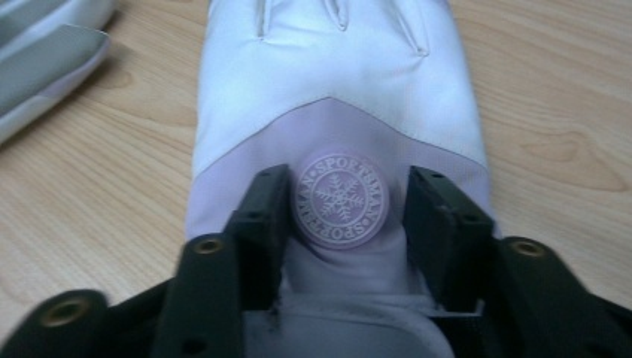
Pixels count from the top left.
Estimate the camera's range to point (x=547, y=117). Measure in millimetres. 138 millimeters
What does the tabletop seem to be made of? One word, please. Wood
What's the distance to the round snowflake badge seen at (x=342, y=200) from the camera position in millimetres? 90 millimeters
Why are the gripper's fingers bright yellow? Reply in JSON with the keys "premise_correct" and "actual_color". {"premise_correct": false, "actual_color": "black"}
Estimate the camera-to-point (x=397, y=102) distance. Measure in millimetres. 103 millimeters
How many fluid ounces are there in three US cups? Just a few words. 24 US fluid ounces
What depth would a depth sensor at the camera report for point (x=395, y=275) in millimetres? 88 millimeters
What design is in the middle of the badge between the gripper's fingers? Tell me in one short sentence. It has a snowflake in the middle.
